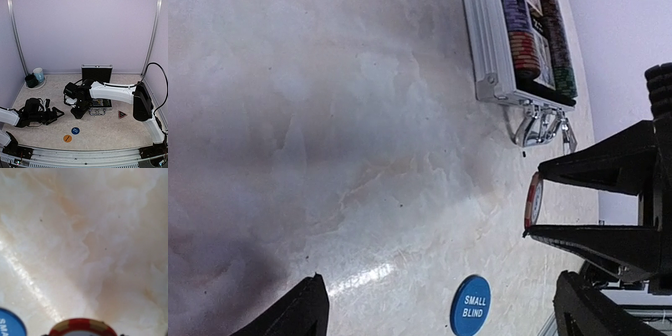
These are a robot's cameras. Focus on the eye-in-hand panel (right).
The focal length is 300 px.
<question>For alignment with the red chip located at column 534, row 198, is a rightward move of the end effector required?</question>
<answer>yes</answer>
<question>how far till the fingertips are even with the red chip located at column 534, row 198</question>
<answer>~7.5 cm</answer>
